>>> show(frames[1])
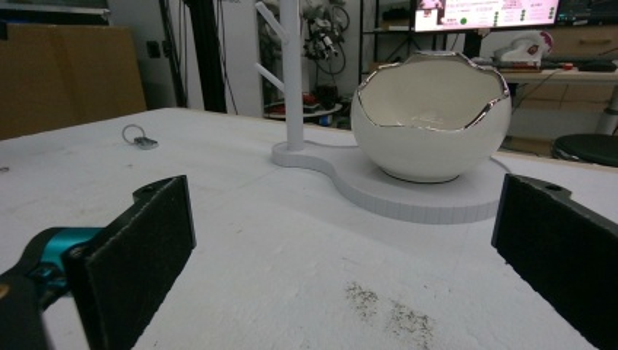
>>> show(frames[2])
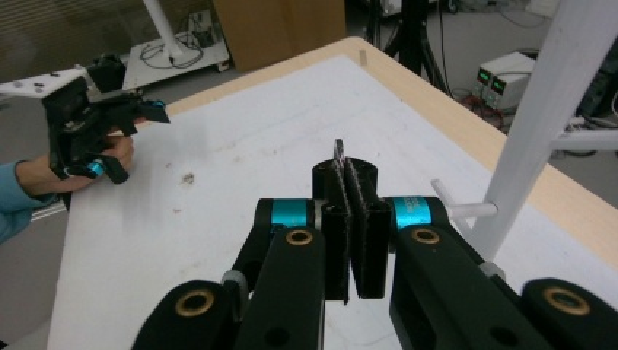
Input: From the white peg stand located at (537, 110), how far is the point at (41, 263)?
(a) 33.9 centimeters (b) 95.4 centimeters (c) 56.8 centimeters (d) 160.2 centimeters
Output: d
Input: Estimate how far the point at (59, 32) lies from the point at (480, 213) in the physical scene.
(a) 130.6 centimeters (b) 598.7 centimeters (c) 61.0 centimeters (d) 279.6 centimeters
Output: d
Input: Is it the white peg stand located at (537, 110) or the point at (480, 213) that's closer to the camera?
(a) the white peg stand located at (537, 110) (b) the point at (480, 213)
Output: a
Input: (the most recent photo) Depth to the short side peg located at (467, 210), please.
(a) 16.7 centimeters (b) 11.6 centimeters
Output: a
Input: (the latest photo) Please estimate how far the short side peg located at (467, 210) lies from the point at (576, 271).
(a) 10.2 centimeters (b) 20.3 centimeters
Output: b
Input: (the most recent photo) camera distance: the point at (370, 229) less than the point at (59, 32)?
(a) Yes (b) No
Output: a
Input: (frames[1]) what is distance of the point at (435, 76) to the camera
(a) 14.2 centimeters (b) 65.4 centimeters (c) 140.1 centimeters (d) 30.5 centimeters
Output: d
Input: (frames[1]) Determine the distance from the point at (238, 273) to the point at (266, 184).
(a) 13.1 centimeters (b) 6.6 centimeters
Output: a
